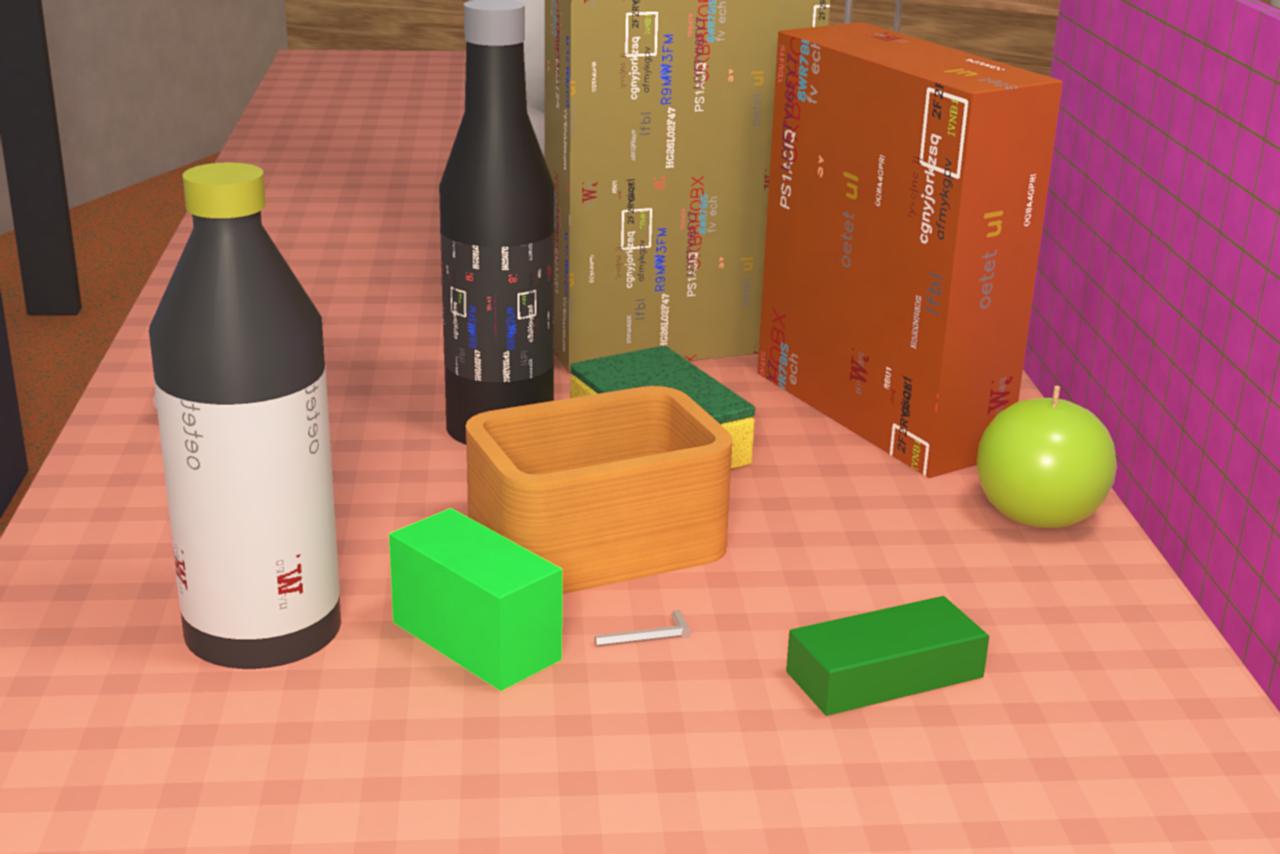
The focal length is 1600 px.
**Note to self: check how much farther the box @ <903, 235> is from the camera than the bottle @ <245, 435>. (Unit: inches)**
7.8 inches

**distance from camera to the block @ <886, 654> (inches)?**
25.7 inches

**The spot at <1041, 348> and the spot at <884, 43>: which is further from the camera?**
the spot at <1041, 348>

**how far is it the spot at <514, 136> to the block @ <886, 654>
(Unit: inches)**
12.9 inches

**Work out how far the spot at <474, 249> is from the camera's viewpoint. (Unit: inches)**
32.2 inches

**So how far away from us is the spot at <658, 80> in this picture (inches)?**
35.4 inches

